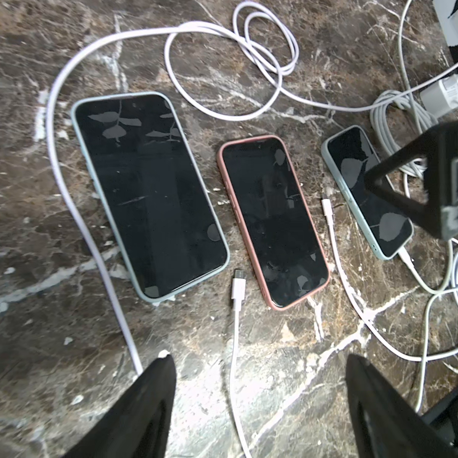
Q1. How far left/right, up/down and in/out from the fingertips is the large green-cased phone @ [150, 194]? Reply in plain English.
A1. 8.4 cm to the left, 1.6 cm up and 12.4 cm forward in the gripper frame.

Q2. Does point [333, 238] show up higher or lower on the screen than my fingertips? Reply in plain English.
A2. In the shot, point [333, 238] appears higher than the fingertips.

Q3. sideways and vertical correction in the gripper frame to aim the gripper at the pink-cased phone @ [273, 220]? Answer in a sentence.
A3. Aligning the claw with the pink-cased phone @ [273, 220] in gripper coordinates takes 1.3 cm to the right and 2.0 cm down.

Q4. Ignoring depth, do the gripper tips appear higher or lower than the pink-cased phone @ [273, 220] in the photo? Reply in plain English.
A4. The gripper tips are lower in the photo.

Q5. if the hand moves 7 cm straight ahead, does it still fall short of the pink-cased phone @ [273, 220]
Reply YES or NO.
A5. YES

